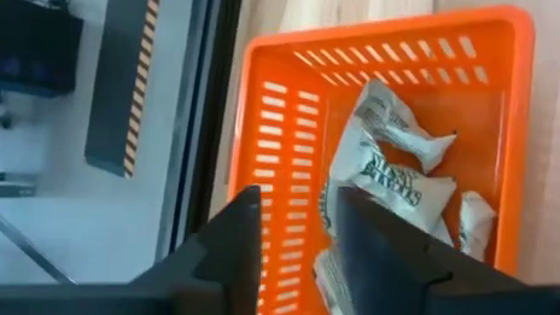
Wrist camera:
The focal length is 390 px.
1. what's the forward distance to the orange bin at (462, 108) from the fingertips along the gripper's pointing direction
66 mm or so.
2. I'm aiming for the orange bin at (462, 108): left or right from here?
From what I can see, right.
